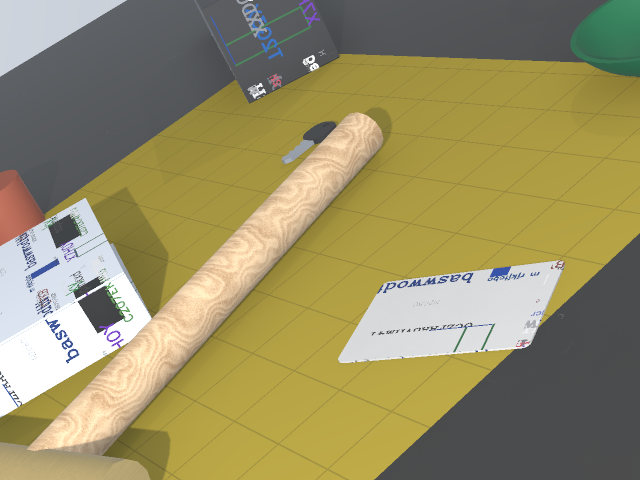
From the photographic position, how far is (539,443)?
412 millimetres

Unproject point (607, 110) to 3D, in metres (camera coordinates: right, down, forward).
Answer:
(0.137, -0.062, 0.594)

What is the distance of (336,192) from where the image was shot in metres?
0.63

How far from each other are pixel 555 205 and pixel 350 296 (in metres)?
0.10

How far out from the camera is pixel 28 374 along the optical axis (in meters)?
0.59

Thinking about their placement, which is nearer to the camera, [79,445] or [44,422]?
[79,445]

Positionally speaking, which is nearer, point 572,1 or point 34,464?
point 34,464

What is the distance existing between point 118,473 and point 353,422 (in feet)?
0.29

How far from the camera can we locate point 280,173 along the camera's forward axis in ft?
2.31

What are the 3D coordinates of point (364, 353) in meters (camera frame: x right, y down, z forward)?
(0.018, 0.046, 0.503)

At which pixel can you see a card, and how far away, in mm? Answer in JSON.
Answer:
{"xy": [455, 313], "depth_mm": 499}

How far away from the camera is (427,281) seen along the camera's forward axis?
530mm

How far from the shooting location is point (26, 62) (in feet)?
4.00

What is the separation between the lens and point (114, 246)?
0.71m

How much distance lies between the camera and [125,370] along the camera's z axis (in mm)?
530

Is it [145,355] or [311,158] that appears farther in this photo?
[311,158]

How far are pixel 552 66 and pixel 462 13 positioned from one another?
0.14m

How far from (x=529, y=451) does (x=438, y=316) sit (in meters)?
0.10
